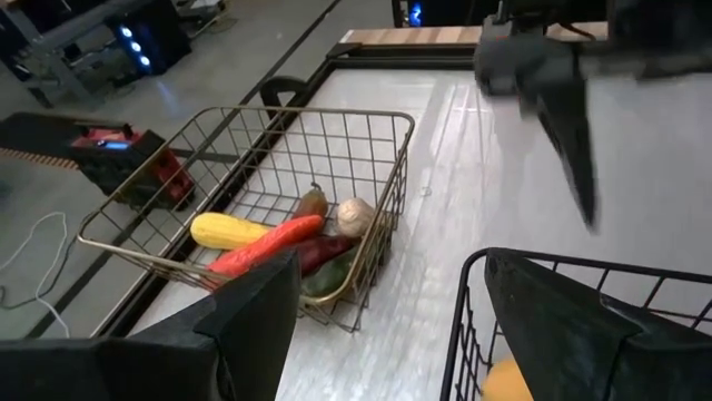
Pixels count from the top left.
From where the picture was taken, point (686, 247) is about 0.35 metres away.
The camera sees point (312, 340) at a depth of 0.36 metres.
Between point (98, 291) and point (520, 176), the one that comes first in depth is point (520, 176).
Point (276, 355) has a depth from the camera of 0.08 metres.
